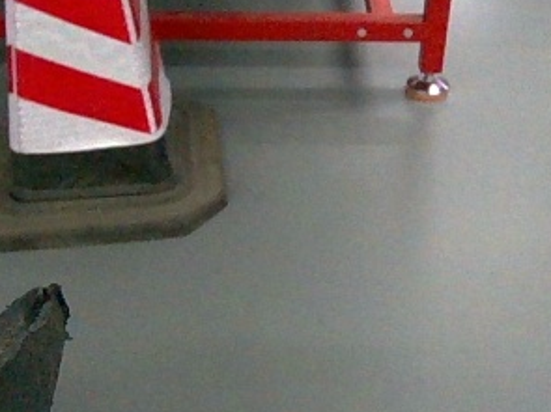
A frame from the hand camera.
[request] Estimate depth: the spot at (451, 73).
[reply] About 56.0 inches.
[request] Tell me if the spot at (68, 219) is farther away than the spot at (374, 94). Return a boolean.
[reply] False
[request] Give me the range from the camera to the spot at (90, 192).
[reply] About 41.0 inches.
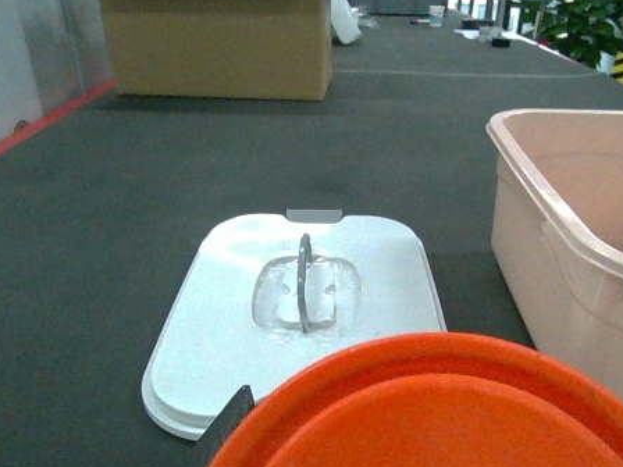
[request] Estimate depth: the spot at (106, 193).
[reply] About 30.4 inches.
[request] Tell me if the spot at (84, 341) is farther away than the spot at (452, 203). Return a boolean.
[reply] False
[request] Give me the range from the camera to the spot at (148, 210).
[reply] About 28.3 inches.
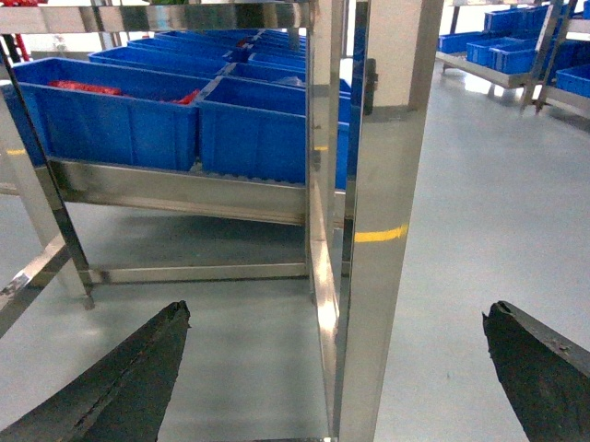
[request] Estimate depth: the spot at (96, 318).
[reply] About 35.3 inches.
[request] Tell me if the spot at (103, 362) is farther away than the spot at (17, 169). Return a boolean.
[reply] False
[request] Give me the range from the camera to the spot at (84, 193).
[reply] About 34.8 inches.
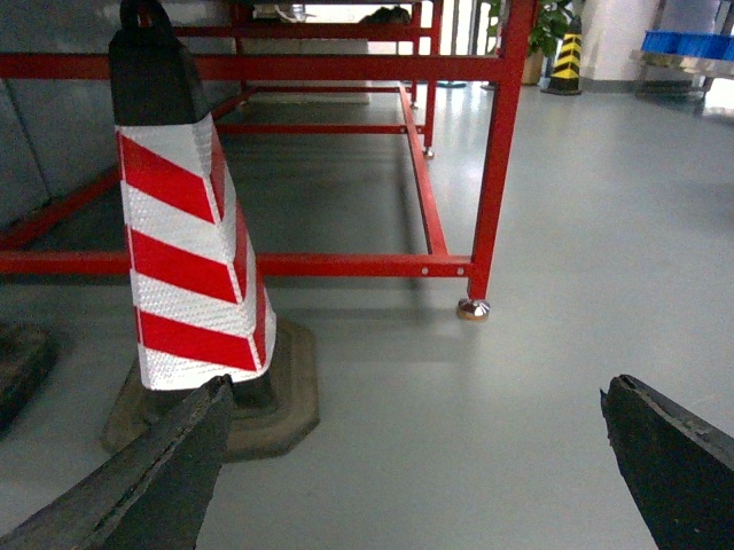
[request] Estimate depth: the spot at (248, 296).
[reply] About 29.4 inches.
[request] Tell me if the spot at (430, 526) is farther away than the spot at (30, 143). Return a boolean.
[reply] False
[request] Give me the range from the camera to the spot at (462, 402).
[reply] About 34.2 inches.
